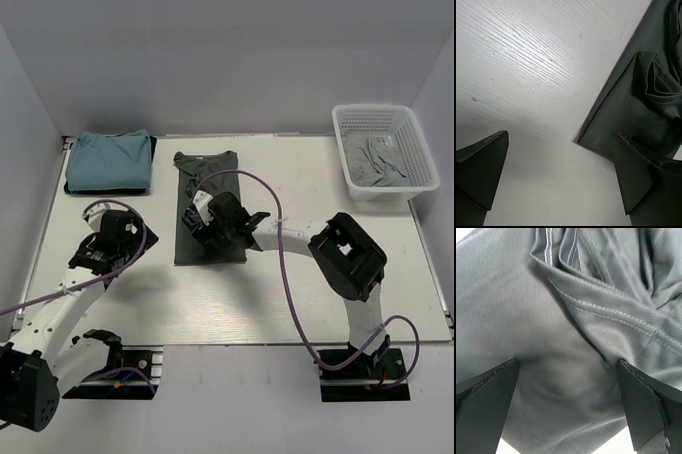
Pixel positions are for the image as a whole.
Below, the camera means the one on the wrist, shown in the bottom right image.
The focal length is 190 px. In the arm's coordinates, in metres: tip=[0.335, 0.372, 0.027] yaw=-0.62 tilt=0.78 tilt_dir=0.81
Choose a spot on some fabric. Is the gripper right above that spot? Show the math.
Fabric: at (565, 312)
Going straight down, the gripper lands at: (566, 362)
Gap right in the picture: about 0.000 m
Gap up in the picture: about 0.042 m
Picture right, in the arm's axes = (cos(yaw), sin(yaw)) = (cos(-0.62), sin(-0.62)) = (0.814, -0.581)
Picture up, in the arm's axes = (-sin(yaw), cos(yaw)) = (0.581, 0.814)
Move = gap right * picture right + gap up * picture up = 0.000 * (0.814, -0.581) + 0.042 * (0.581, 0.814) = (0.024, 0.034) m
Target = tip + move = (0.335, 0.372) + (0.024, 0.034) = (0.359, 0.406) m
Distance to move = sqrt(0.024^2 + 0.034^2) = 0.042 m
Lined up (within 0.02 m)? 0.042 >= 0.02, so no
